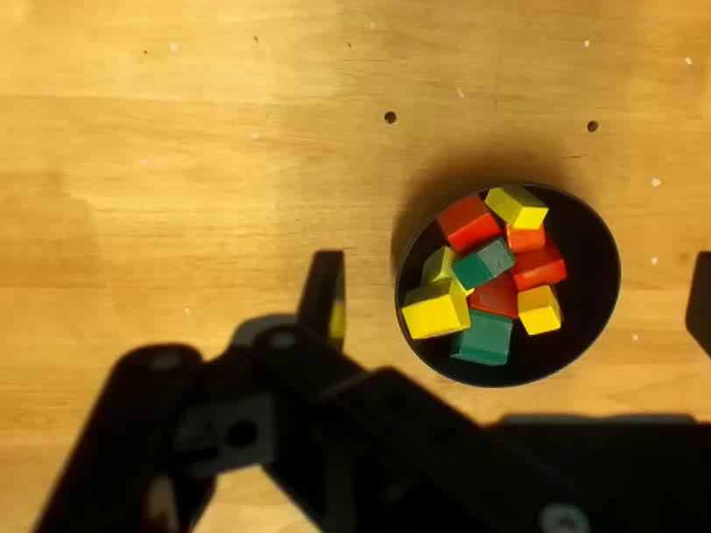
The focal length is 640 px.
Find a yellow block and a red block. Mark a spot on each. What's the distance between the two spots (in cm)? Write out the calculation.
Yellow block: at (513, 201), depth ≈ 48.6 cm
Red block: at (466, 220), depth ≈ 49.9 cm
Offset in the image plane ≈ 3.8 cm
Depth offset = 49.9 − 48.6 = 1.3 cm
Total distance = √(offset in the image plane² + depth offset²) = √(3.8² + 1.3²) = 4.0 cm
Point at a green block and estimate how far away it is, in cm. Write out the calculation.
Location: (482, 343)
Opposite edges: (460, 333), (509, 343)
Size in the image = √((509 − 460)² + (343 − 333)²) = 50 px
True size ≈ 4.1 cm
Distance from the camera = focal length × true size / size in the image = 640 × 4.1 / 50 = 52.5 cm
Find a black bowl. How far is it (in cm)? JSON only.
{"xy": [540, 352], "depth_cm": 53.8}
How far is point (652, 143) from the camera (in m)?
0.51
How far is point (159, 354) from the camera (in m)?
0.10
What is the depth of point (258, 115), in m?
0.48
